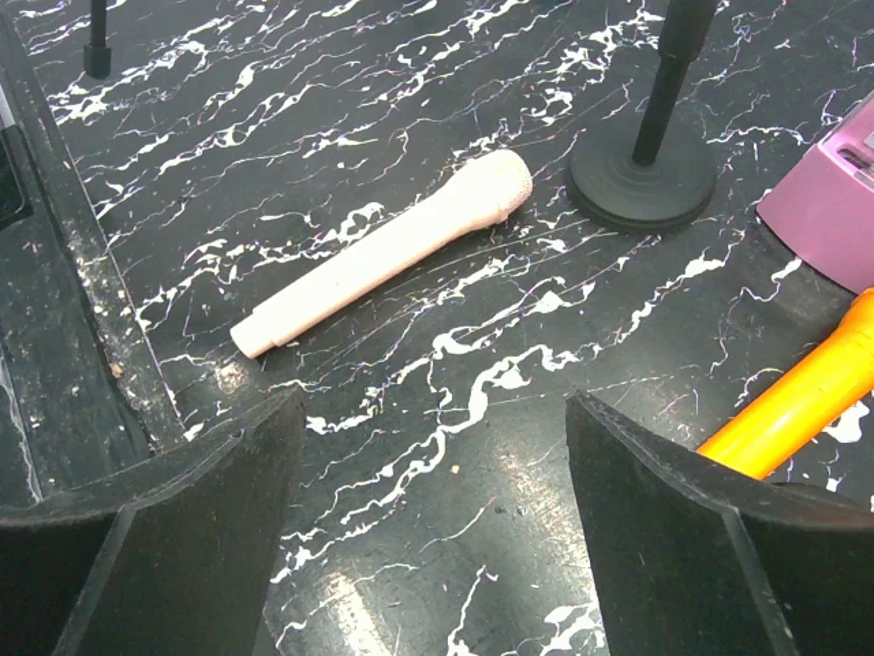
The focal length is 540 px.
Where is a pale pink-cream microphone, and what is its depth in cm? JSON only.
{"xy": [478, 198], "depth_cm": 36.8}
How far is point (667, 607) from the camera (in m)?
0.085
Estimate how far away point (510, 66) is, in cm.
47.5
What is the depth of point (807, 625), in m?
0.058
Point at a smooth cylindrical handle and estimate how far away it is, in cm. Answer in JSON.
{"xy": [836, 375], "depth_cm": 29.3}
